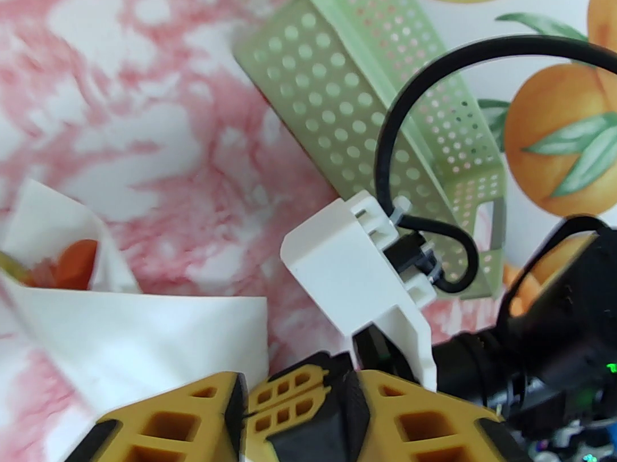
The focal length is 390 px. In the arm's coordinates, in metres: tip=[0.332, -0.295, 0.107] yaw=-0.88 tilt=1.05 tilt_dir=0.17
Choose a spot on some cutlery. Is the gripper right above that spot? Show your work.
Cutlery: pixel (79, 260)
Going straight down, the gripper lands at: (146, 354)
Offset right in the picture ≈ -0.035 m
Offset up in the picture ≈ 0.037 m
Picture right, in the arm's axes = (cos(yaw), sin(yaw)) = (cos(-0.88), sin(-0.88)) = (0.637, -0.771)
Picture up, in the arm's axes = (-sin(yaw), cos(yaw)) = (0.771, 0.637)
Move = offset right × picture right + offset up × picture up = -0.035 × (0.637, -0.771) + 0.037 × (0.771, 0.637) = (0.006, 0.051) m
New position = tip + move = (0.332, -0.295) + (0.006, 0.051) = (0.338, -0.244) m
Distance to move = √(0.006² + 0.051²) = 0.051 m
Lined up (within 0.02 m)? 0.051 ≥ 0.02, so no
